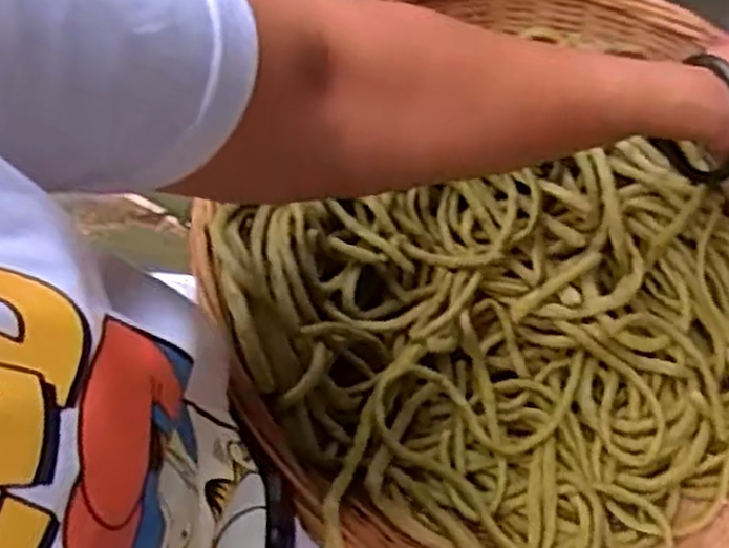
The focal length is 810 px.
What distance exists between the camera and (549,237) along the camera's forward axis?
0.53 m

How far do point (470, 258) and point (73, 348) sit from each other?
1.163ft

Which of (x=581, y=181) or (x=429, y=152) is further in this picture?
(x=581, y=181)

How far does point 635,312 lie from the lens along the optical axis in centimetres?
51.2

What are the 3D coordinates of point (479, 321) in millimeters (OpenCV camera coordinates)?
(80, 33, 545)

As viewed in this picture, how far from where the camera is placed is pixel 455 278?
532 mm

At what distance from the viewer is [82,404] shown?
0.21 meters

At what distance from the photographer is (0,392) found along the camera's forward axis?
19.2 cm

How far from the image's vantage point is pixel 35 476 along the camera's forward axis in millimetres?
194

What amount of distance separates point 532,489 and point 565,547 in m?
0.04

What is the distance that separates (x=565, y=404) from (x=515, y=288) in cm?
8.4

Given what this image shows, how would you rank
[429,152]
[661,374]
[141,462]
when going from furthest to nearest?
1. [661,374]
2. [429,152]
3. [141,462]

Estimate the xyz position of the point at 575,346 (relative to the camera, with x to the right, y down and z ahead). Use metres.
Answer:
(0.141, 0.049, 0.525)

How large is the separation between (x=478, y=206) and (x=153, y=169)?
0.29 meters

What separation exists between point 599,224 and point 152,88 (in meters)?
0.35

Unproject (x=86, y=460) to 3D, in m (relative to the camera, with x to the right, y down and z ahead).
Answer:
(-0.065, 0.045, 0.205)

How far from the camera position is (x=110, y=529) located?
0.21m

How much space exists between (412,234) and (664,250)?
170 mm

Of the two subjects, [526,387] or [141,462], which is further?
[526,387]

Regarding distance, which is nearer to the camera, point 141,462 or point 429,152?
point 141,462

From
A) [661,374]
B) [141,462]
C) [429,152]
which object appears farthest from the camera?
[661,374]

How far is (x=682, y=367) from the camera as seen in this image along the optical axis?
512 millimetres

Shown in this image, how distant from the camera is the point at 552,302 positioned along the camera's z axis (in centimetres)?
52.0
